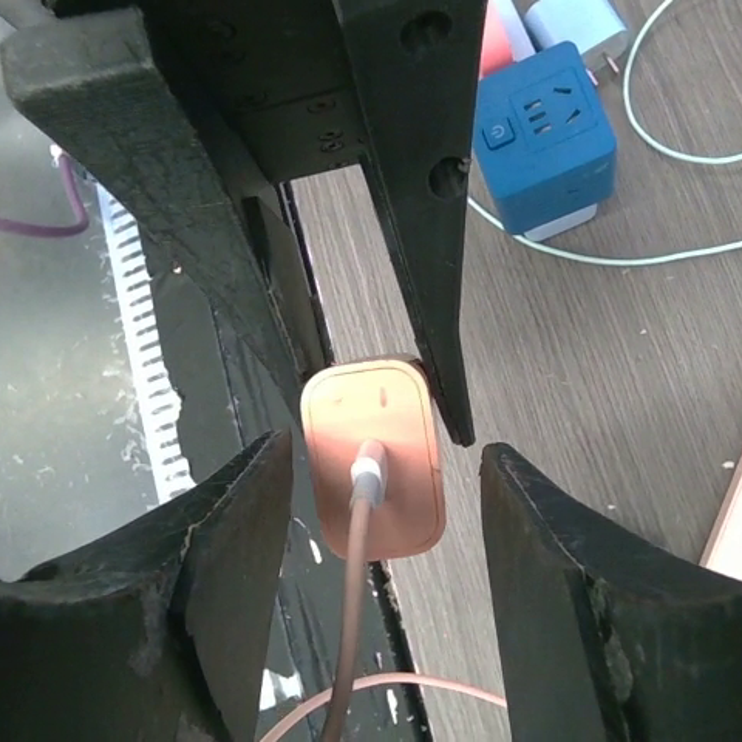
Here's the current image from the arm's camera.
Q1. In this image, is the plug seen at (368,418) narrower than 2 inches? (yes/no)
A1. Yes

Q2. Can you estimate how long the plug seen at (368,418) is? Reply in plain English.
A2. In the real world, the longest dimension of the plug seen at (368,418) is about 1.7 inches.

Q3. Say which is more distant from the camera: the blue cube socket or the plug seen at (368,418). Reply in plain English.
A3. Out of the blue cube socket and the plug seen at (368,418), the one further from the camera is the blue cube socket.

